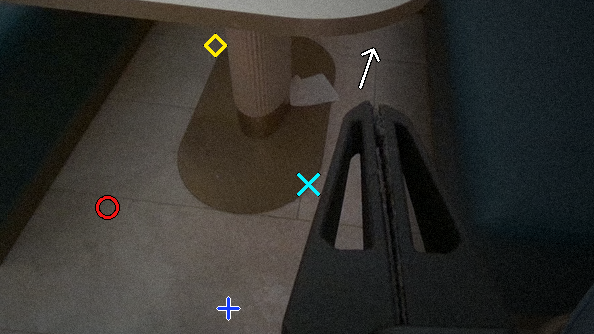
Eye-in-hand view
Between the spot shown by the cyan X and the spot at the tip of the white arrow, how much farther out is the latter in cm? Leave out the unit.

31.6

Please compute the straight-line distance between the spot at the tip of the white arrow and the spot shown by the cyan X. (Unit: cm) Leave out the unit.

58.6

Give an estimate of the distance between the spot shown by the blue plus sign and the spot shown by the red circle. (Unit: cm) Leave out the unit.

39.1

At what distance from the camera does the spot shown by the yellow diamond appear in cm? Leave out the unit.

142.1

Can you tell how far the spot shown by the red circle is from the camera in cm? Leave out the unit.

108.0

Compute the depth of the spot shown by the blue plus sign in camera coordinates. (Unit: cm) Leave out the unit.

94.2

